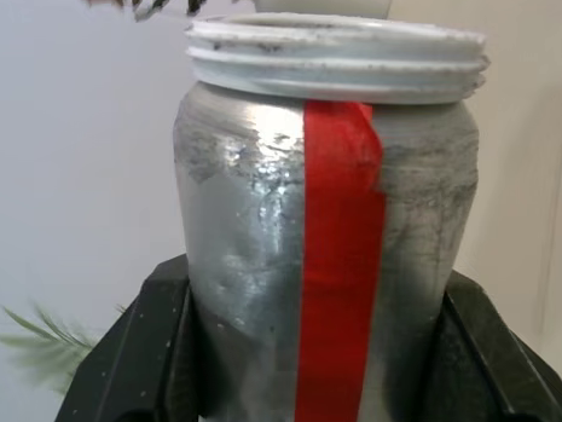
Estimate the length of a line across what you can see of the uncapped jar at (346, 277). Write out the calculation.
Actual span ≈ 3.7 cm
Endpoints: (190, 265), (444, 285)
Span in pixels = √((444 - 190)² + (285 - 265)²) = 255 px
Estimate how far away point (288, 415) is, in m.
0.069
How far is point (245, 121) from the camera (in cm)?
6.1
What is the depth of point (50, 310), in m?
0.590
